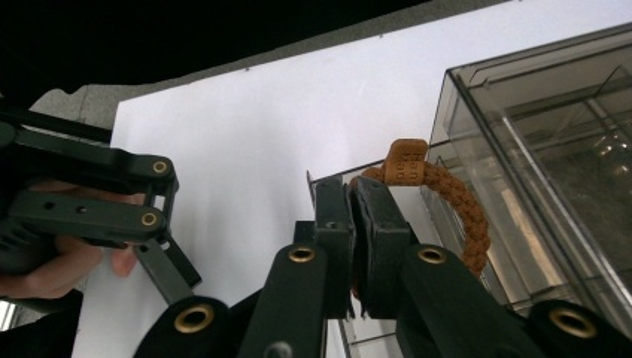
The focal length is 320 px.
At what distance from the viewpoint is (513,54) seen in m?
0.12

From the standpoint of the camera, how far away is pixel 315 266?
0.219 feet

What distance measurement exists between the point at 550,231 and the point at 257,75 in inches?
10.15

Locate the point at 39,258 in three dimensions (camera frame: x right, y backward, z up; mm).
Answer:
(-139, -162, -40)

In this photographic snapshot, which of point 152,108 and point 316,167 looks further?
point 152,108

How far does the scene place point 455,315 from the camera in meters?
0.05

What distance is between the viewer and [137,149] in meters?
0.27

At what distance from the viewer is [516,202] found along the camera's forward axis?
0.10 metres

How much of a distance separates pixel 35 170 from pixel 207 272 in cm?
11.5

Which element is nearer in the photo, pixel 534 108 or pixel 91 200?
pixel 91 200

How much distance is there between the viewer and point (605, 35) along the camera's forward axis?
0.12 metres

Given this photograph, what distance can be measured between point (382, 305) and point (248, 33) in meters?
1.00

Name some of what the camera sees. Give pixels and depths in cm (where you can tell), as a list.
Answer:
- orange braided bracelet (455, 202)
- open drawer (522, 224): 10.4 cm

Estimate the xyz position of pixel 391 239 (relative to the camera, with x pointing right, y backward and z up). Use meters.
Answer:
(0.017, -0.073, -0.013)

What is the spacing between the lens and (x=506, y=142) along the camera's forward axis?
10.7 centimetres

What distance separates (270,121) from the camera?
264mm

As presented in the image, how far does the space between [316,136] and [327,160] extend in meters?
0.02
